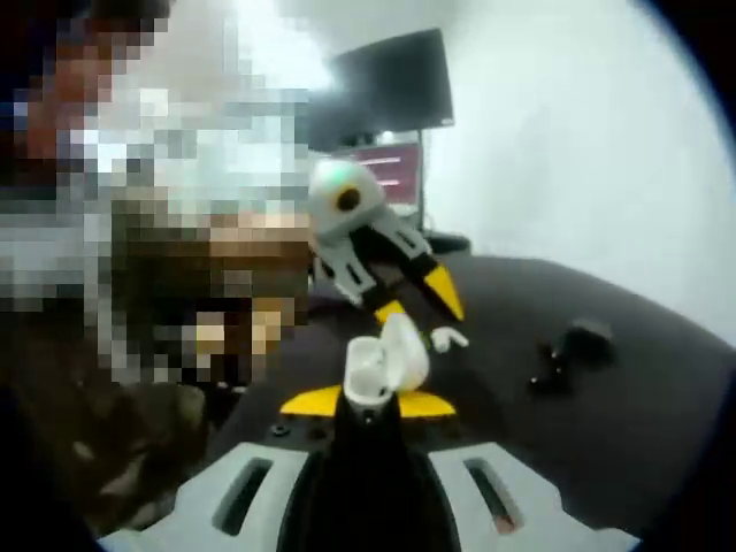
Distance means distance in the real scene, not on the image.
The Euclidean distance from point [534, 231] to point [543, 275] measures 36cm.
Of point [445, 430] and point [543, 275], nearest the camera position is point [445, 430].
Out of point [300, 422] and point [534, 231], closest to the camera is point [300, 422].
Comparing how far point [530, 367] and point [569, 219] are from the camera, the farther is point [569, 219].
